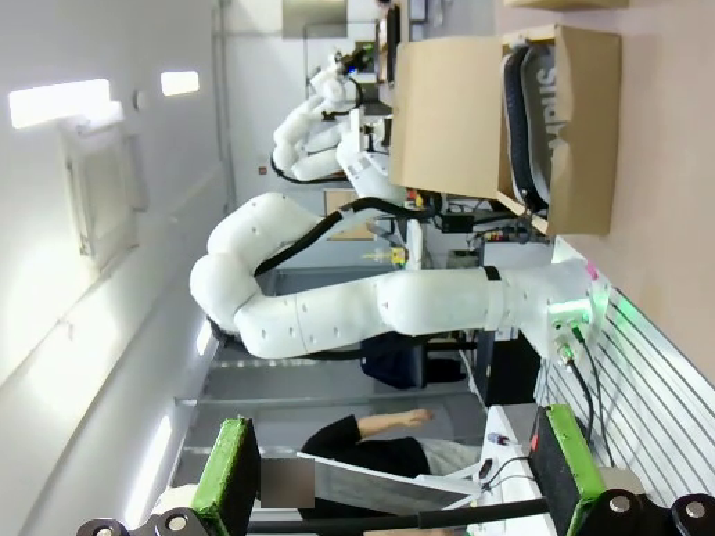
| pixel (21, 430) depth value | 1808 mm |
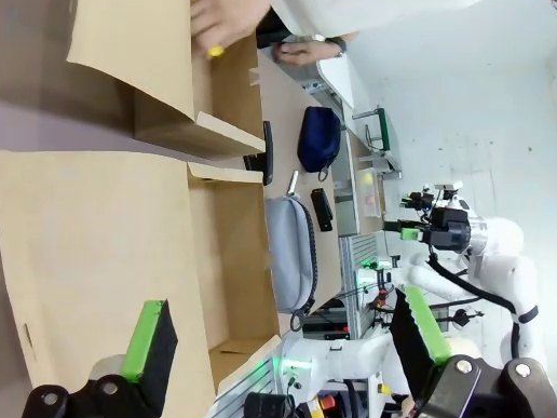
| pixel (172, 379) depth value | 306 mm |
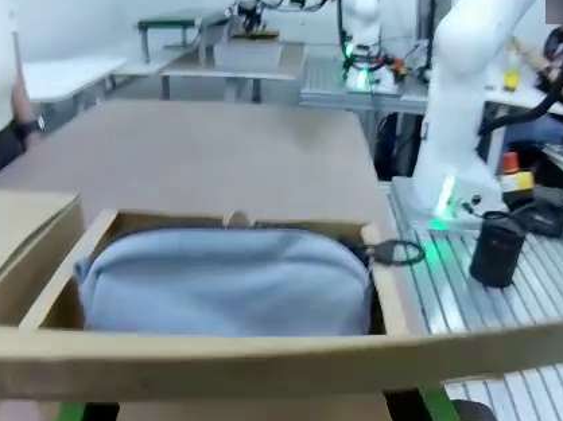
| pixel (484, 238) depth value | 745 mm |
